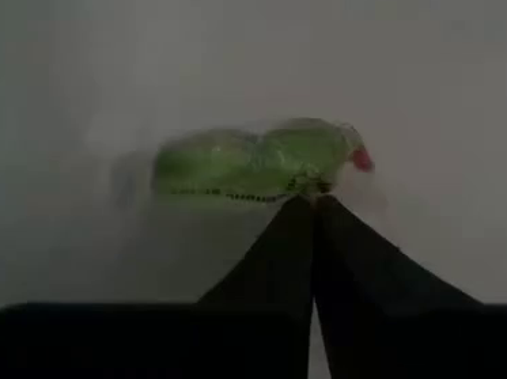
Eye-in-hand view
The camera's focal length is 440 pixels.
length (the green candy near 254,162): 0.06 metres.
